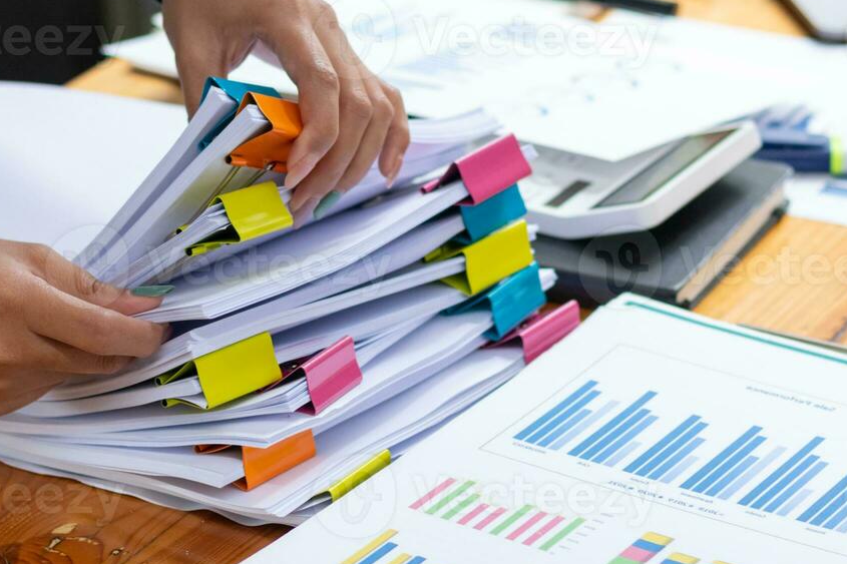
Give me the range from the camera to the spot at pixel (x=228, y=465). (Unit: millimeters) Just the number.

849

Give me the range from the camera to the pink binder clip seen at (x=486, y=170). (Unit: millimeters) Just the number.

914

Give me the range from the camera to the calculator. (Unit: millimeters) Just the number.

1001

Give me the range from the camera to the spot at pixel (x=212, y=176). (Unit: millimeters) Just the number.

842

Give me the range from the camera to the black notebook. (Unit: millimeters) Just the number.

986

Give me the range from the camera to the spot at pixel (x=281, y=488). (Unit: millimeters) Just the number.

845

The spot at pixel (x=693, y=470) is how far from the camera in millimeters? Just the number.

833

